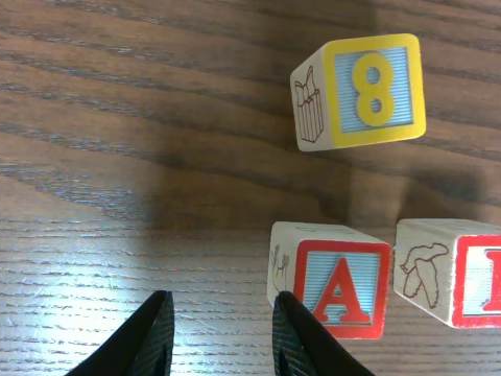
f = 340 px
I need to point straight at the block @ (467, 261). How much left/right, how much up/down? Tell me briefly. Jog 7.7 centimeters right and 0.7 centimeters up.
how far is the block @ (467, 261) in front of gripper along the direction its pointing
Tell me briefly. 1.2 centimeters along the approach axis.
